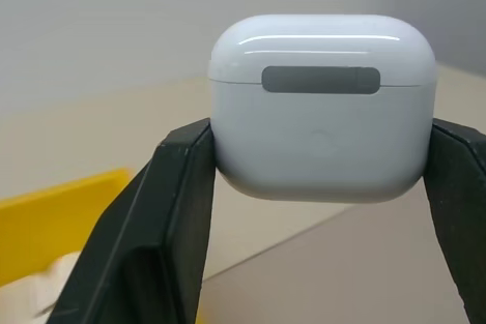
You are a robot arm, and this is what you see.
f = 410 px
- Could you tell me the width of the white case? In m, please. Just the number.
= 0.047
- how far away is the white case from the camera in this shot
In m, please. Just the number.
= 0.085
